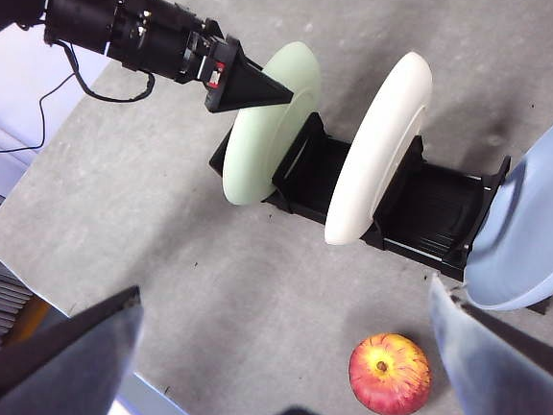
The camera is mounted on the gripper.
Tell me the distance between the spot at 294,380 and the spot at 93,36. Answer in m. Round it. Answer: 0.38 m
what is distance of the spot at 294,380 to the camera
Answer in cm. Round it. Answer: 46 cm
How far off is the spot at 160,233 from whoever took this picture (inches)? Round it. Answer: 25 in
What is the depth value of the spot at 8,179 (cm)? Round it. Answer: 143 cm
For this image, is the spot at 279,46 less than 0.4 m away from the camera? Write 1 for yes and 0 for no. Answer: 0
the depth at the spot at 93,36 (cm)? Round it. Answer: 34 cm
